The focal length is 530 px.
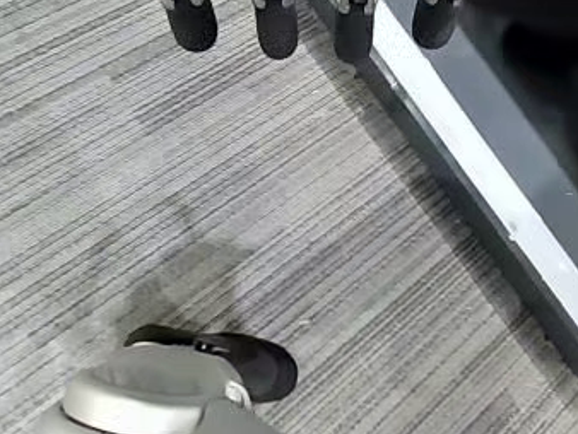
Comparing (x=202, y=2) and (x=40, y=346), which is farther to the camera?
(x=40, y=346)

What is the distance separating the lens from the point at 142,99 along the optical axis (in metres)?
0.630

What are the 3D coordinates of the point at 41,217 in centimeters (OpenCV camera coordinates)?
(-25.5, -0.1, 59.7)

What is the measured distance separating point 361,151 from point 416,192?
89 millimetres

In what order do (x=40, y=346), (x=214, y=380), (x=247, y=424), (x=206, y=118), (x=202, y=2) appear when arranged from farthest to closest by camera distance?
1. (x=206, y=118)
2. (x=40, y=346)
3. (x=214, y=380)
4. (x=247, y=424)
5. (x=202, y=2)

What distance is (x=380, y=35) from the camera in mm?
521

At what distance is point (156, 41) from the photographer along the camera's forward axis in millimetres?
642

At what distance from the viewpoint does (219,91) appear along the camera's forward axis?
0.645m

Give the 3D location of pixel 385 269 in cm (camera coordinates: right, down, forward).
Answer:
(11.9, 6.4, 65.3)

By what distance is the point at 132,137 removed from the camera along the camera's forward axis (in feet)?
2.041

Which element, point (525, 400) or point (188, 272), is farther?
point (525, 400)

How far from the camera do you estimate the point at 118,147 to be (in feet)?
2.028

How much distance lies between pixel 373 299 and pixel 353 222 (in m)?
0.095

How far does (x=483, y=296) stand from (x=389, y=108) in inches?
10.63

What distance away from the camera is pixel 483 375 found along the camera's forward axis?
0.662 metres

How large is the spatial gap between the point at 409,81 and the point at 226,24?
0.258 m

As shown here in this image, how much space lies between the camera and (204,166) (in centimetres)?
63.1

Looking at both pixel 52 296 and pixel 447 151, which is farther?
pixel 52 296

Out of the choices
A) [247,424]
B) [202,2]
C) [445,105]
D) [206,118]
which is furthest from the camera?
[206,118]

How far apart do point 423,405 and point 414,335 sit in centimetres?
8.0

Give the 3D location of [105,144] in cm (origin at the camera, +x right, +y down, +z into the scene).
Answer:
(-20.1, -8.2, 61.7)

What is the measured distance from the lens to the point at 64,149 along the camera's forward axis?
0.609 meters

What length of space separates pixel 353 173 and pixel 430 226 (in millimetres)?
121
